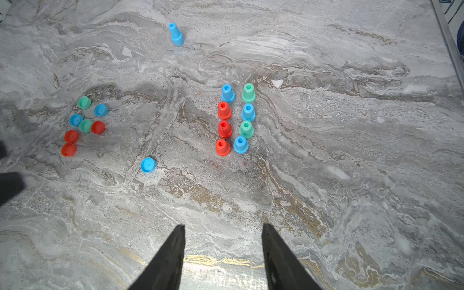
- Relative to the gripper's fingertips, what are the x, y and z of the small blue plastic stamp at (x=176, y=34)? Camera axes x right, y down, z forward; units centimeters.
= -10.5, -26.7, 25.8
